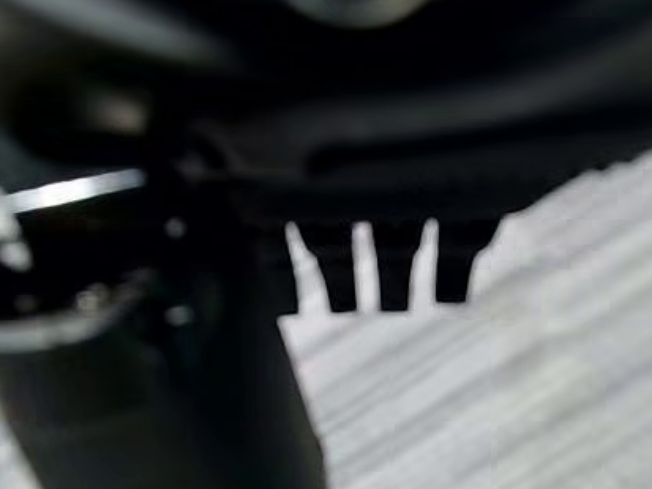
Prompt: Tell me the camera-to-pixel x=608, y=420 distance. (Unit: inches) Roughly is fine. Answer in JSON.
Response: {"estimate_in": 20}

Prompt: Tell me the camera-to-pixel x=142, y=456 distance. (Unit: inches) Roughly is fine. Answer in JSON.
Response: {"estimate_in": 3}

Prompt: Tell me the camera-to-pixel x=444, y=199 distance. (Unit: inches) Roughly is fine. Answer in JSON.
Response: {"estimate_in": 3}

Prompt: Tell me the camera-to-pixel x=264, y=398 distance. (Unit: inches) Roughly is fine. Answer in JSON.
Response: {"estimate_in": 3}

